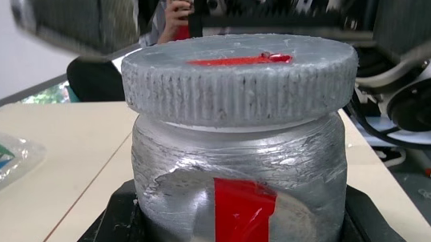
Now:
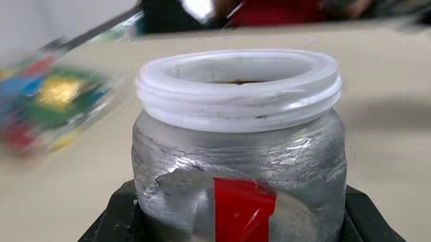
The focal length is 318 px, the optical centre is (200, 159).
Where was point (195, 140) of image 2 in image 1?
moved
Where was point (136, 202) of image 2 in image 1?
on the gripper
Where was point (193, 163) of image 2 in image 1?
moved
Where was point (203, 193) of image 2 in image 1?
moved
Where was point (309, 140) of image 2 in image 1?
moved
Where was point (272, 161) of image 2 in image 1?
moved
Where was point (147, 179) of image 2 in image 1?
on the gripper
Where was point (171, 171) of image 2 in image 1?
moved
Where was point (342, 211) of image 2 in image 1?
on the gripper
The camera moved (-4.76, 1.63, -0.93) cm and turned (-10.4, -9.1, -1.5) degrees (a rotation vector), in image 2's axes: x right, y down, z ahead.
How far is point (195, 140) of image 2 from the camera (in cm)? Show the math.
Same point in image 1: it moved, so can't triangulate
Depth ≈ 6.0 cm
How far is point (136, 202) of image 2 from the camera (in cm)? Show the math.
Same point in image 1: it moves with the camera, so can't triangulate
Depth ≈ 7.5 cm
